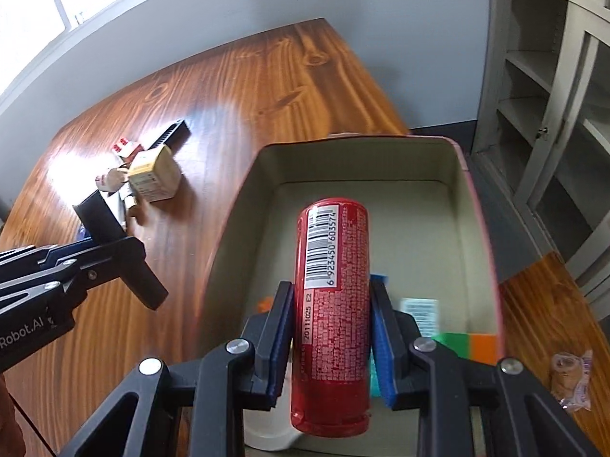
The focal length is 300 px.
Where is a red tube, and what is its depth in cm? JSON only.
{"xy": [330, 377], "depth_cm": 8.7}
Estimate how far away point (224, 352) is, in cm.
7.4
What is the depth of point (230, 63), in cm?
56.5
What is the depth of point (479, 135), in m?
1.179
